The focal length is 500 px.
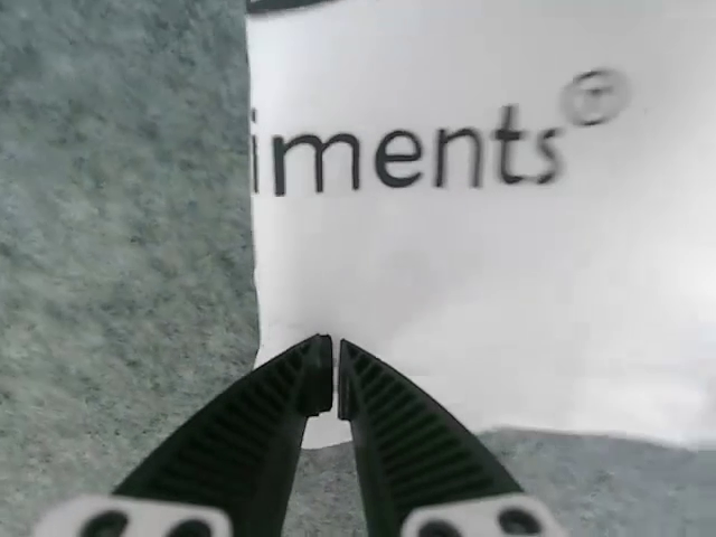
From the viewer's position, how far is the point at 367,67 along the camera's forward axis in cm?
12.4

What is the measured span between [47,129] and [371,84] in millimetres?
89

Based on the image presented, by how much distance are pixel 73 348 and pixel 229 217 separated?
0.079 meters

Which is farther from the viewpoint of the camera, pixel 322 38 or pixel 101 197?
pixel 101 197

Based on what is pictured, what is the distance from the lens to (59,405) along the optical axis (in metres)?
0.186

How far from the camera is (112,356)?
0.173 m

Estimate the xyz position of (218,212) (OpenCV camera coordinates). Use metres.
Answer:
(-0.043, -0.016, 0.145)

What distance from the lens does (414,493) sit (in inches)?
3.27

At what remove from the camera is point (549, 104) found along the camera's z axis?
126mm

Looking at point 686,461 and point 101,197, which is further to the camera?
point 686,461

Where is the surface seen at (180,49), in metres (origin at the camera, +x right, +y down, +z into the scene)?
(-0.047, -0.054, 0.125)

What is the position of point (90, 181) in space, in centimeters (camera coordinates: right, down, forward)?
(-7.9, -2.5, 14.3)

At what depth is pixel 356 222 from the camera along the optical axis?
13.6 centimetres

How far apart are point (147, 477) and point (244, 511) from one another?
0.057ft

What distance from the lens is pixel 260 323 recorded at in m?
0.162

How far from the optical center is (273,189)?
139 mm

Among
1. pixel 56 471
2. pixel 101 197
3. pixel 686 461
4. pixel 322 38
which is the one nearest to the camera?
pixel 322 38

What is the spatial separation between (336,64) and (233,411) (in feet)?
0.276

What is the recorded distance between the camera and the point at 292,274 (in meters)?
0.143

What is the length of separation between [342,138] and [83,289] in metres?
0.097

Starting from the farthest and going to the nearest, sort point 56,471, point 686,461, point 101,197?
point 56,471 > point 686,461 > point 101,197

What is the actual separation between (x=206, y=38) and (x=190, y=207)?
0.045 m

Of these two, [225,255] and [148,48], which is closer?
[148,48]
